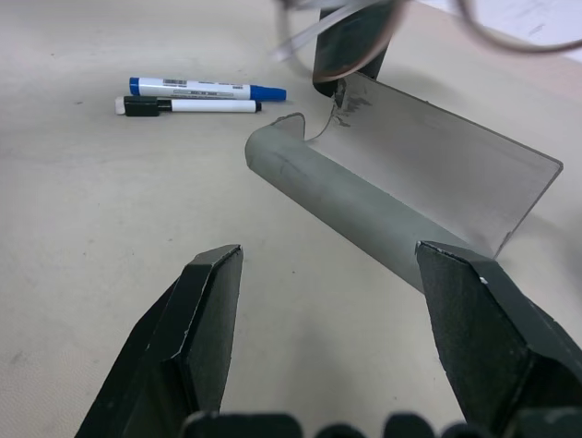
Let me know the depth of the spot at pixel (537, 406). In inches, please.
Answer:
By my estimate, the spot at pixel (537, 406) is 2.4 in from the camera.
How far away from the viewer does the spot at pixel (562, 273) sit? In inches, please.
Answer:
The spot at pixel (562, 273) lies at roughly 8.3 in from the camera.
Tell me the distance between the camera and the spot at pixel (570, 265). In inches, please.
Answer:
The camera's distance to the spot at pixel (570, 265) comes out to 8.5 in.
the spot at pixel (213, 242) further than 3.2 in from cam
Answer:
Yep
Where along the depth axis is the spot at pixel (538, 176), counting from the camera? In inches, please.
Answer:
The spot at pixel (538, 176) is at a depth of 8.1 in.
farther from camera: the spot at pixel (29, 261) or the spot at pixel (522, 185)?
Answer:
Depth comparison of the spot at pixel (29, 261) and the spot at pixel (522, 185): the farther is the spot at pixel (522, 185).
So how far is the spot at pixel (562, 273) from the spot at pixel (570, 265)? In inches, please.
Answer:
Measured point to point, the spot at pixel (562, 273) and the spot at pixel (570, 265) are 0.4 in apart.
